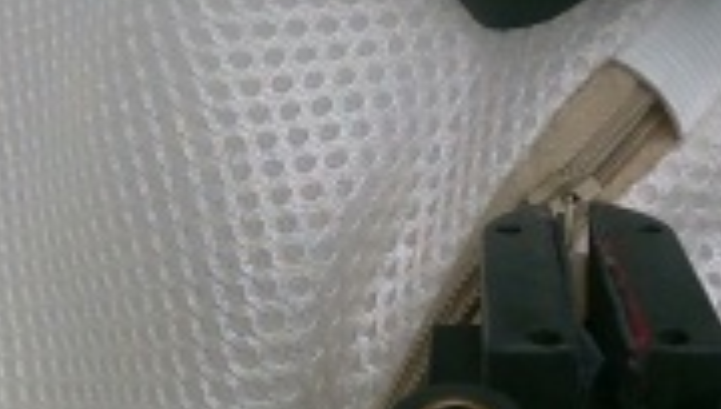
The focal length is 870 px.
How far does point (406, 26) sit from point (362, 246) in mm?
38

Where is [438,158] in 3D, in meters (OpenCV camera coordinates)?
(0.014, -0.008, 0.148)

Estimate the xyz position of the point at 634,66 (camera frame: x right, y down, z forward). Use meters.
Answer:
(0.046, -0.023, 0.141)

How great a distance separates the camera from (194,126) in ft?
0.48

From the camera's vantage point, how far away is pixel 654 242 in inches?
3.70

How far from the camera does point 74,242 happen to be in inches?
6.48

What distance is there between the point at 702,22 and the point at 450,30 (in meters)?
0.04

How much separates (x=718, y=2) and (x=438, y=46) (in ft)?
0.16

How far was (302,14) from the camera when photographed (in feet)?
0.47

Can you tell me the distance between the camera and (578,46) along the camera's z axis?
145mm

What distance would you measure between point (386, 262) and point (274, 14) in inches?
1.72

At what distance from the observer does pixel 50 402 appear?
166 mm

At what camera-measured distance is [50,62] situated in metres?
0.17

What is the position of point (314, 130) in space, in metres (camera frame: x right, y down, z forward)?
(-0.007, -0.012, 0.142)

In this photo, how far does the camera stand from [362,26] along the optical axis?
14.5 cm

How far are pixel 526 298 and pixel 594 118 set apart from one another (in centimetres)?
6.8

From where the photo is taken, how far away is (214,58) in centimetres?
14.5
